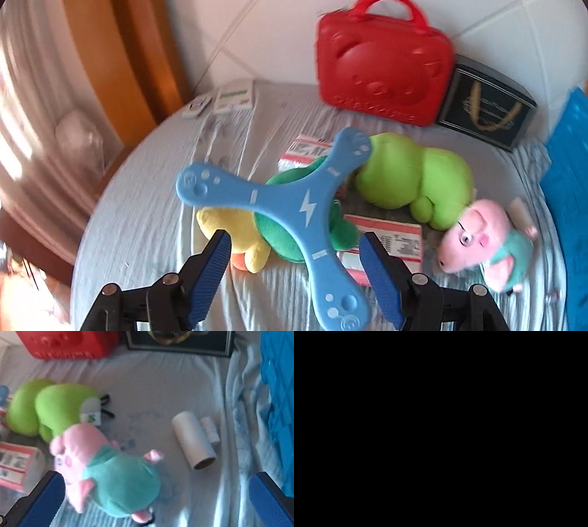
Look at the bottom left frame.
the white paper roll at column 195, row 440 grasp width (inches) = 1.8
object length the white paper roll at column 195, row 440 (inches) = 4.1
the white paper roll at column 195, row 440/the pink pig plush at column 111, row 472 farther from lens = white paper roll
